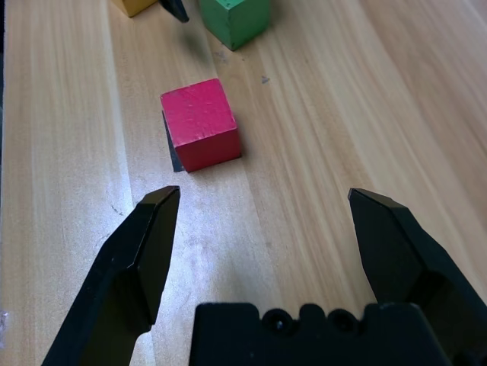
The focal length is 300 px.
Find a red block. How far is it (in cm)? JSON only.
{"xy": [200, 121], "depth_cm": 17.8}
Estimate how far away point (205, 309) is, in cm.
6.2
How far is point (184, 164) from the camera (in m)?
0.194
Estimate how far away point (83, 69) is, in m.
0.246
